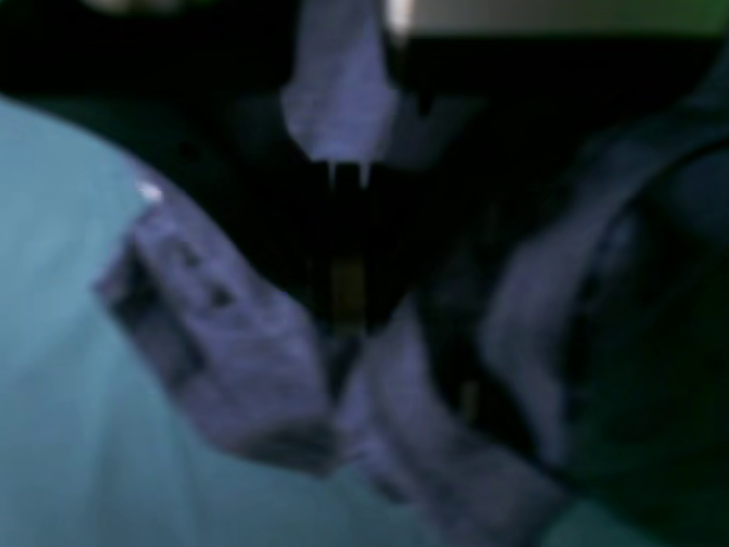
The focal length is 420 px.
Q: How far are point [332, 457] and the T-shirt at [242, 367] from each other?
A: I get 0.059 m.
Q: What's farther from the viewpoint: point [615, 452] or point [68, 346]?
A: I think point [68, 346].
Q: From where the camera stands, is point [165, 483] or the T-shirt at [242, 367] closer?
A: I'd say the T-shirt at [242, 367].
